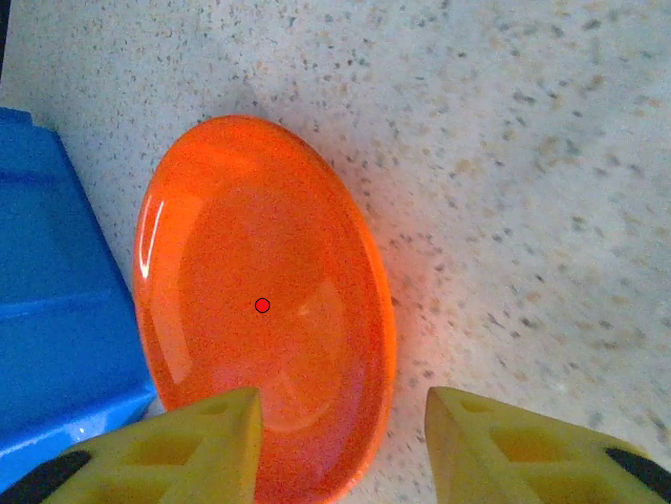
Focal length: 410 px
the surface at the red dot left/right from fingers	Left 3.2 centimeters
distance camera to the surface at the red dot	16.5 centimeters
